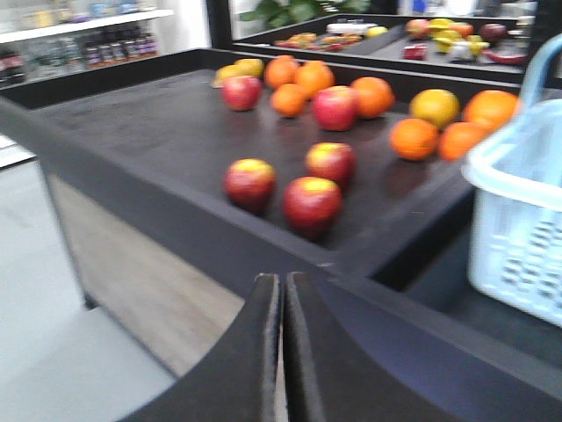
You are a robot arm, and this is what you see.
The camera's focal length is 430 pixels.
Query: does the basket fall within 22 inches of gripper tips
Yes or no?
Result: Yes
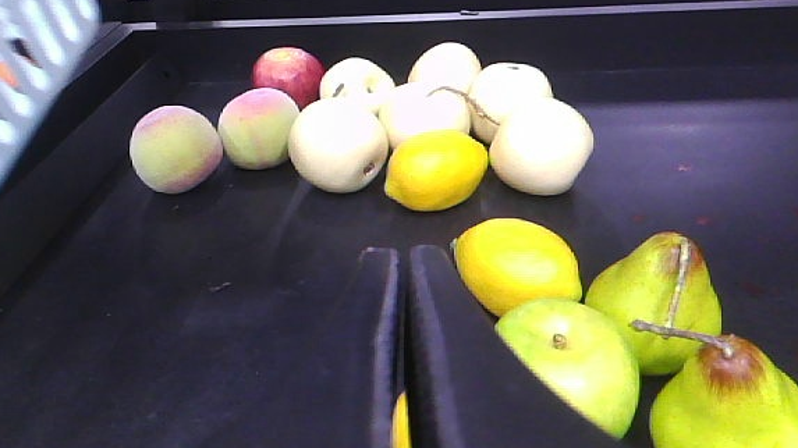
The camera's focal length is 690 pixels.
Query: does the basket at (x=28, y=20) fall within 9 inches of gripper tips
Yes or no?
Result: No
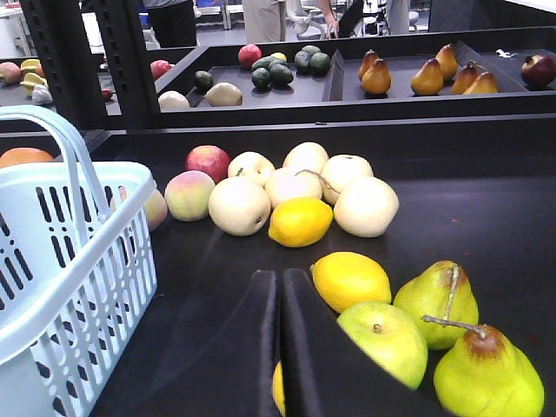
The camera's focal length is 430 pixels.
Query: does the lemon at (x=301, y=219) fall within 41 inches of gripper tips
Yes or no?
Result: Yes
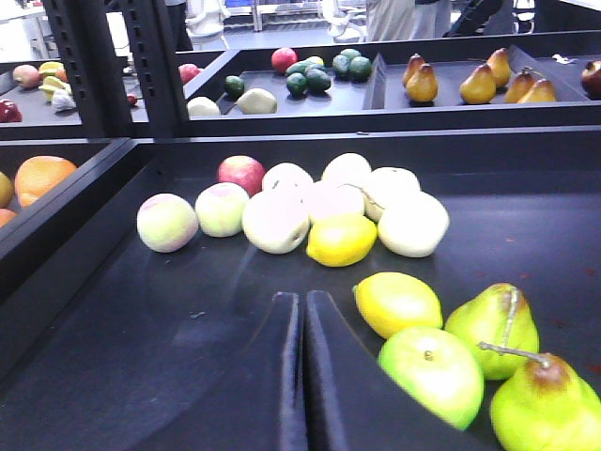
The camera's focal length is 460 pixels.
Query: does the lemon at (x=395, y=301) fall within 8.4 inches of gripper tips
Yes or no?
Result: No
